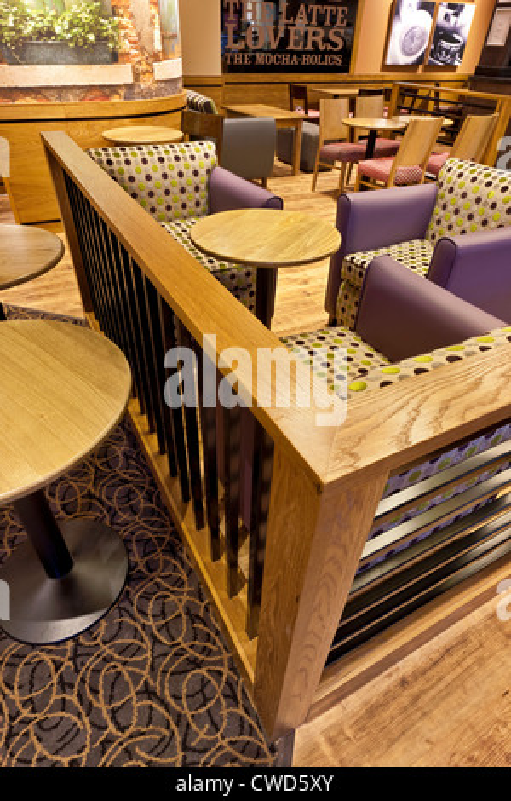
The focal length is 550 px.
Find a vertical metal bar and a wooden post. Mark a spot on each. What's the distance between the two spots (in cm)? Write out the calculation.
Vertical metal bar: at (258, 522), depth ≈ 182.0 cm
Wooden post: at (305, 585), depth ≈ 153.5 cm
Difference in the image plane ≈ 17.5 cm
Depth difference = 182.0 - 153.5 = 28.5 cm
Total distance = √(difference in the image plane² + depth difference²) = √(17.5² + 28.5²) = 33.4 cm
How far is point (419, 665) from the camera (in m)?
2.490
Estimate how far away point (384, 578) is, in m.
2.028
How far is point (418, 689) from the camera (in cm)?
241.4
